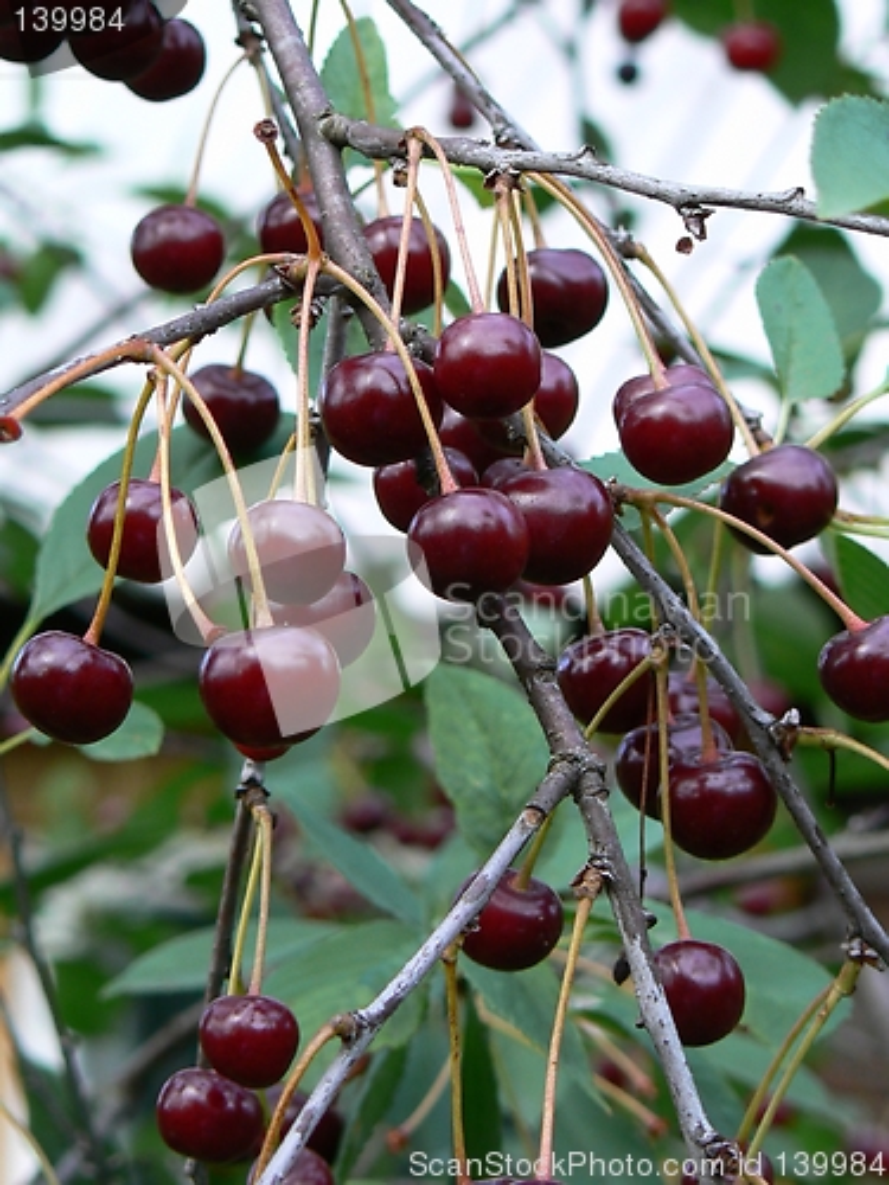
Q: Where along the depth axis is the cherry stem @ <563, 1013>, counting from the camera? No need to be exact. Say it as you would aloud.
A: Twenty-nine centimetres.
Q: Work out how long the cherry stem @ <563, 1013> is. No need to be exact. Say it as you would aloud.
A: Four centimetres.
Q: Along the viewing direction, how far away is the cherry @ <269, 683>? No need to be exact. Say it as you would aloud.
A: Twenty-eight centimetres.
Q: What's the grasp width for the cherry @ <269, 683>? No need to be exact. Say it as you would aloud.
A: Two centimetres.
